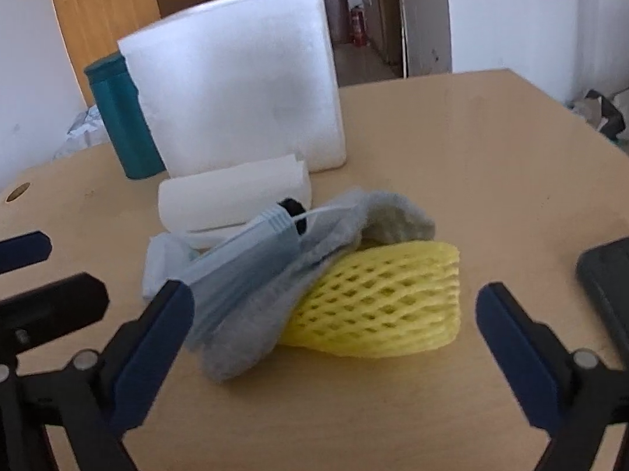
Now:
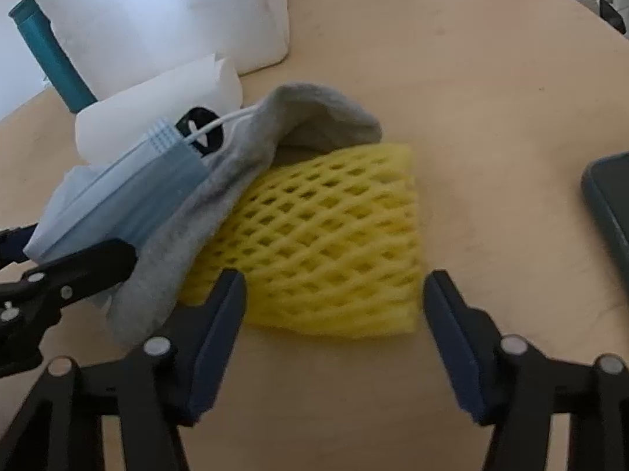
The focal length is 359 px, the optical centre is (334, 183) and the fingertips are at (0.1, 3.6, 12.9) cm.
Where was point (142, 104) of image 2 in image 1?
[230, 187]
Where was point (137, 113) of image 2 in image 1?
[225, 194]
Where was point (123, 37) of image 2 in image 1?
[209, 124]
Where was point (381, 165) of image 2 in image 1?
[441, 257]
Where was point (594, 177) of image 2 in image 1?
[586, 261]
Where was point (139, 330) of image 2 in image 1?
[245, 360]
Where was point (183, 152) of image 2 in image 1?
[291, 233]
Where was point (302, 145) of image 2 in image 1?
[371, 237]
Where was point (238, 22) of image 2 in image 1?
[314, 130]
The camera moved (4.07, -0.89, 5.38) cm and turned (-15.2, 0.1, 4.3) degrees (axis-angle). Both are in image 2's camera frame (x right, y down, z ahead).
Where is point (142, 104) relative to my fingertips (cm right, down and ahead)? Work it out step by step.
Same point in image 1: (230, 187)
Lens distortion: too large to triangulate
Depth ≈ 19.9 cm
Right of the camera ≈ -12.1 cm
Down from the camera ≈ -5.0 cm
From the fingertips = (right, down, depth) − fingertips = (-12.1, -5.0, 19.9) − (0.1, 3.6, 12.9) = (-12.2, -8.6, 7.0) cm
Between the fingers? no
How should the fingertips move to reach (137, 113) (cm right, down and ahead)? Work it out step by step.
Same point in image 1: (225, 194)
Lens distortion: too large to triangulate
Depth ≈ 19.9 cm
Right of the camera ≈ -12.5 cm
Down from the camera ≈ -4.4 cm
From the fingertips = (right, down, depth) − fingertips = (-12.5, -4.4, 19.9) − (0.1, 3.6, 12.9) = (-12.6, -8.0, 7.0) cm
Between the fingers? no
